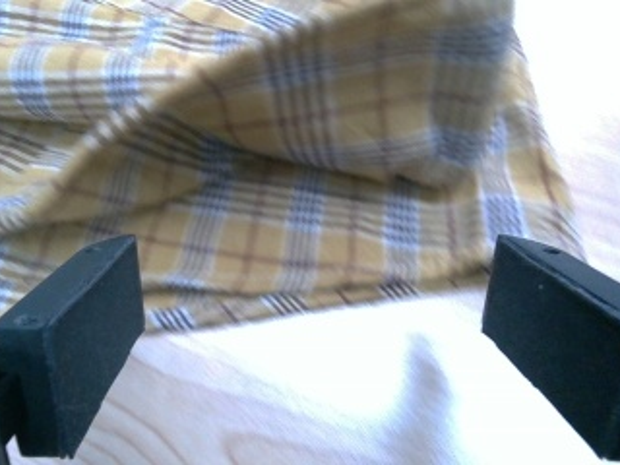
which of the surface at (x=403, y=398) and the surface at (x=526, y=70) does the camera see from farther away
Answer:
The surface at (x=526, y=70).
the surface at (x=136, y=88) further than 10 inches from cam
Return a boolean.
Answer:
False
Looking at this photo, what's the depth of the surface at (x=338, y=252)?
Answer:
5.4 inches.
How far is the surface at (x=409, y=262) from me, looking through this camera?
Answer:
5.5 inches.
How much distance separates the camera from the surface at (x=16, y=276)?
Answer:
4.9 inches.
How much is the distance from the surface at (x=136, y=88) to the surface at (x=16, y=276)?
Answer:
2.8 inches.
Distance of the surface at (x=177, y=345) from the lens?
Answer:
4.8 inches.
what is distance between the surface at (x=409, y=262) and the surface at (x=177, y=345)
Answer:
3.0 inches.
